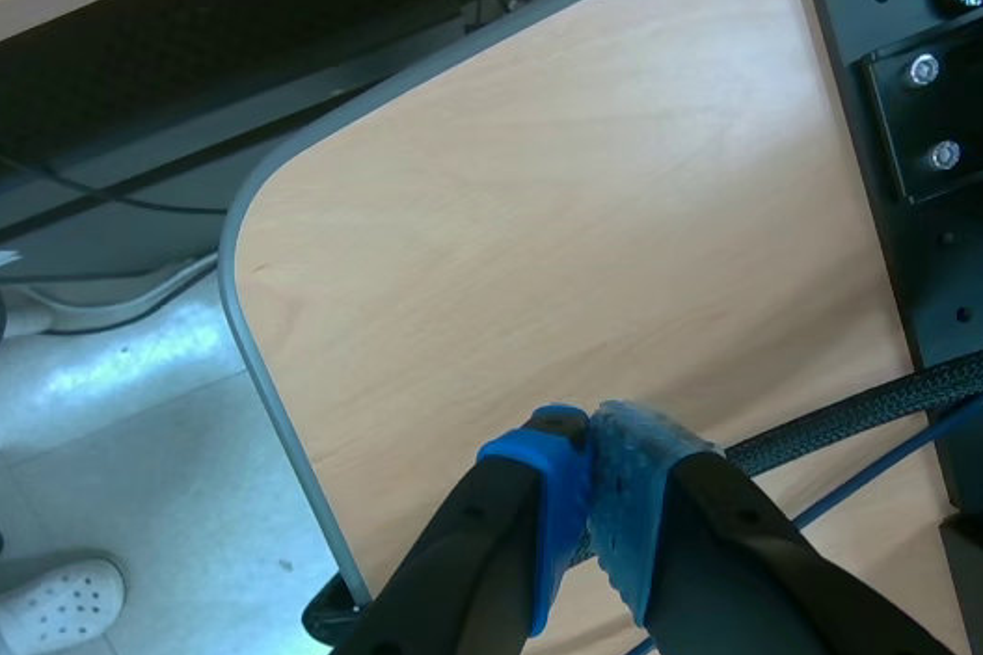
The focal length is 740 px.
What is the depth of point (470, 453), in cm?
28.3
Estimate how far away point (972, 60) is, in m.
0.25
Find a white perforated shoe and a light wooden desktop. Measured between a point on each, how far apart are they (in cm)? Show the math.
White perforated shoe: pixel (34, 609), depth ≈ 93.0 cm
Light wooden desktop: pixel (574, 192), depth ≈ 26.6 cm
Offset across the image ≈ 72.9 cm
Depth offset = 93.0 - 26.6 = 66.4 cm
Straight-line distance = √(offset across the image² + depth offset²) = √(72.9² + 66.4²) = 98.6 cm
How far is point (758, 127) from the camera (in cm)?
26.5
